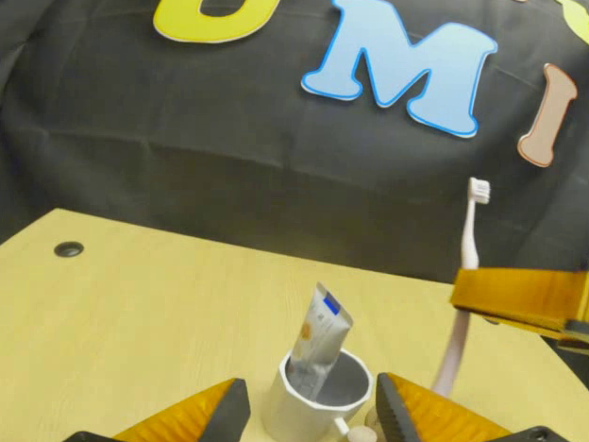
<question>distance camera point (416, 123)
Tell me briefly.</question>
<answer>Point (416, 123) is at a depth of 55.3 cm.</answer>
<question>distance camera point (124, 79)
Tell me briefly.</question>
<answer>Point (124, 79) is at a depth of 49.9 cm.</answer>
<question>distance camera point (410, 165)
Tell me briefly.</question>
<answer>Point (410, 165) is at a depth of 58.3 cm.</answer>
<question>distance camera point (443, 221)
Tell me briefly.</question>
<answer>Point (443, 221) is at a depth of 62.3 cm.</answer>
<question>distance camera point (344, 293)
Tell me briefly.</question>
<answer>Point (344, 293) is at a depth of 52.7 cm.</answer>
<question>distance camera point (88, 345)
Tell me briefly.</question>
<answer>Point (88, 345) is at a depth of 25.6 cm.</answer>
